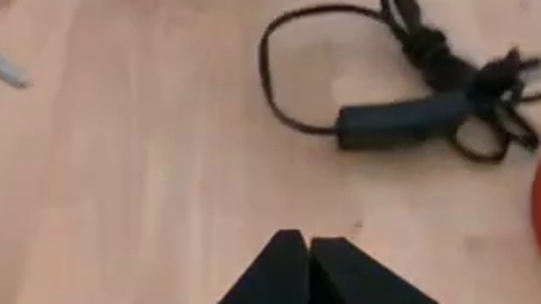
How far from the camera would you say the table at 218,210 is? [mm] Roughly 279 millimeters
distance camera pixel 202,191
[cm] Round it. Roughly 29 centimeters
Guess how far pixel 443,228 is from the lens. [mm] Roughly 285 millimeters
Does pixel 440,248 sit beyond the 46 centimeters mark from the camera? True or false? False
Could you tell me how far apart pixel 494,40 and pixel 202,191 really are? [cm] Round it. Roughly 20 centimeters
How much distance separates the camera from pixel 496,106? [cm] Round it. Roughly 32 centimeters
